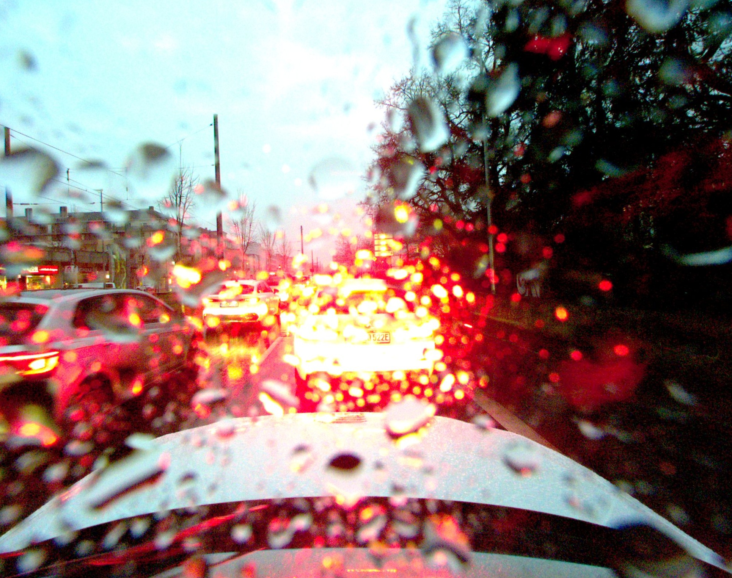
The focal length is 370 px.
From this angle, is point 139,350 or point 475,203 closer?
point 139,350

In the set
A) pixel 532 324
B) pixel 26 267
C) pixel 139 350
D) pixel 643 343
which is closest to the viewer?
pixel 139 350

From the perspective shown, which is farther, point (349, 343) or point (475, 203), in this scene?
point (475, 203)

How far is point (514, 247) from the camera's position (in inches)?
564

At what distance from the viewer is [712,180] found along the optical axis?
6262 millimetres

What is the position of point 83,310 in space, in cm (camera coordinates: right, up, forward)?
(-264, -21, 321)

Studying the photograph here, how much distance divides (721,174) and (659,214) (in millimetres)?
999

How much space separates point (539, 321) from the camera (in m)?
8.69

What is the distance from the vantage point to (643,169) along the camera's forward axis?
6770 mm

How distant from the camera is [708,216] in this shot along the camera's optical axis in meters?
6.38

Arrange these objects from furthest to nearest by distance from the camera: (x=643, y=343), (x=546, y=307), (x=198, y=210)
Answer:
1. (x=198, y=210)
2. (x=546, y=307)
3. (x=643, y=343)

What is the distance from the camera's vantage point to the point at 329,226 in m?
35.6

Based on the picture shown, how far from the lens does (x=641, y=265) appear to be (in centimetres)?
739

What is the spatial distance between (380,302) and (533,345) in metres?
4.48

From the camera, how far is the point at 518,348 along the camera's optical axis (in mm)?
7683

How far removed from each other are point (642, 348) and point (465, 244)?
1019 cm

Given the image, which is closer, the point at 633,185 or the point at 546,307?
the point at 633,185

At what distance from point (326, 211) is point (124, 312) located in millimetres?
32392

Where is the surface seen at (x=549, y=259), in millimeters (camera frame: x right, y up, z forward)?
(6363, 1062, 13614)

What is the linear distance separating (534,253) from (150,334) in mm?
13949

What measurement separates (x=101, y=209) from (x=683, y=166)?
3224 centimetres

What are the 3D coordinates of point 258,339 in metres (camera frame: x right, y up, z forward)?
(-3.17, -1.44, 10.49)

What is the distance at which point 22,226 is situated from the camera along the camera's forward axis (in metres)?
28.4
